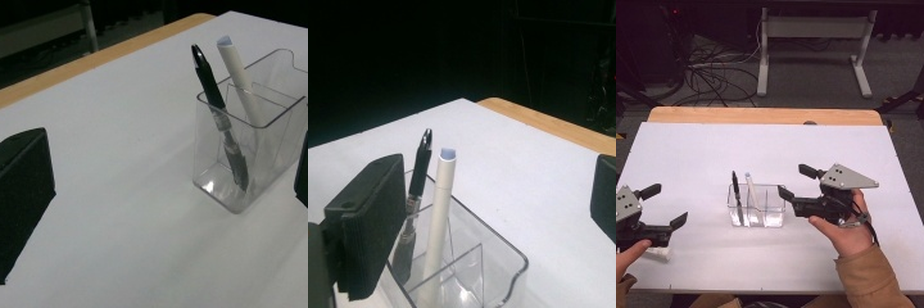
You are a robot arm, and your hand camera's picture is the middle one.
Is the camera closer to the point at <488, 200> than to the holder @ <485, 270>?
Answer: no
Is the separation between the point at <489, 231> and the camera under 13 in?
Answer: yes
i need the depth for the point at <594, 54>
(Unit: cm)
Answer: 146.1
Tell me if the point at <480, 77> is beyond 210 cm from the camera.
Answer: no
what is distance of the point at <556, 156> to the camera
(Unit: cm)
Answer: 42.7
